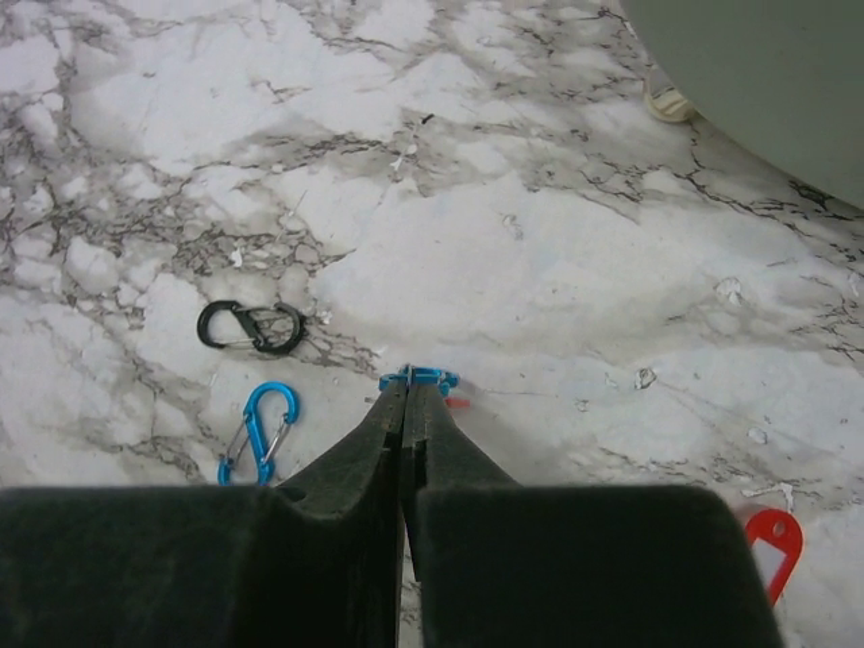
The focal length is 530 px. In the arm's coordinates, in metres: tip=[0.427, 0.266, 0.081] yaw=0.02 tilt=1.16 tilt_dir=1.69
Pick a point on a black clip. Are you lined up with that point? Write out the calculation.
Black clip: pixel (259, 343)
Going straight down, the gripper lands at: (452, 414)
Gap right in the image ≈ -0.082 m
Gap up in the image ≈ 0.033 m
Image right, in the arm's axes = (cos(yaw), sin(yaw)) = (cos(0.02), sin(0.02)) = (1.000, 0.020)
Image up, in the arm's axes = (-sin(yaw), cos(yaw)) = (-0.020, 1.000)
Move = gap right * image right + gap up * image up = -0.082 * (1.000, 0.020) + 0.033 * (-0.020, 1.000) = (-0.083, 0.031) m
Goal = tip + move = (0.427, 0.266) + (-0.083, 0.031) = (0.344, 0.297) m
Length of the move = sqrt((-0.083)^2 + 0.031^2) = 0.089 m
Lined up (within 0.02 m)? 0.089 >= 0.02, so no
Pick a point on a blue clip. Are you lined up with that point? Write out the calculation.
Blue clip: pixel (262, 452)
Going straight down, the gripper lands at: (452, 414)
Gap right in the image ≈ -0.079 m
Gap up in the image ≈ -0.013 m
Image right, in the arm's axes = (cos(yaw), sin(yaw)) = (cos(0.02), sin(0.02)) = (1.000, 0.020)
Image up, in the arm's axes = (-sin(yaw), cos(yaw)) = (-0.020, 1.000)
Move = gap right * image right + gap up * image up = -0.079 * (1.000, 0.020) + (-0.013) * (-0.020, 1.000) = (-0.079, -0.015) m
Goal = tip + move = (0.427, 0.266) + (-0.079, -0.015) = (0.348, 0.251) m
Length of the move = sqrt((-0.079)^2 + (-0.015)^2) = 0.080 m
Lined up (within 0.02 m)? 0.080 >= 0.02, so no
